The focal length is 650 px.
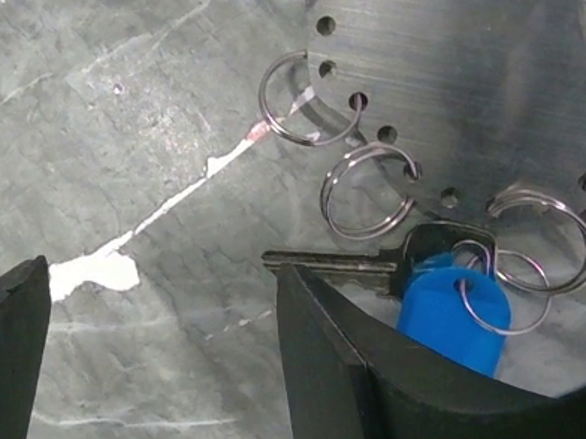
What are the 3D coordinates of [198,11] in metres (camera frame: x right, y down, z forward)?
(-0.023, -0.050, 0.153)

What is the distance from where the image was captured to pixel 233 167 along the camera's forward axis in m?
0.159

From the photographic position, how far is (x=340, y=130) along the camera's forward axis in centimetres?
15.3

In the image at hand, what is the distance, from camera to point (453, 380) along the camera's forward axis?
0.264 ft

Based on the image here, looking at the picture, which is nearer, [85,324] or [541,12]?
[541,12]

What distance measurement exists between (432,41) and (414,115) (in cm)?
1.6

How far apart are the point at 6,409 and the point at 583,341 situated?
11.9 cm

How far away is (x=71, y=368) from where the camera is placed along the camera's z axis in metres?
0.182

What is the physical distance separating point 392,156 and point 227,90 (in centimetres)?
4.2

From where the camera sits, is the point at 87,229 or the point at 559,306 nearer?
the point at 559,306

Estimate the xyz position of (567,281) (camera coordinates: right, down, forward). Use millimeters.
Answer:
(57, 13, 149)

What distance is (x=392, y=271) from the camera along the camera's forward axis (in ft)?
0.510

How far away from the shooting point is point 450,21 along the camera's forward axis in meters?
0.143

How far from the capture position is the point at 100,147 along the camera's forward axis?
16.6 cm

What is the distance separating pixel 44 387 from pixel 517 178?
0.140m

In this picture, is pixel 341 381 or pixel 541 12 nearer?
pixel 341 381

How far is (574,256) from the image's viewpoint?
14.8 cm
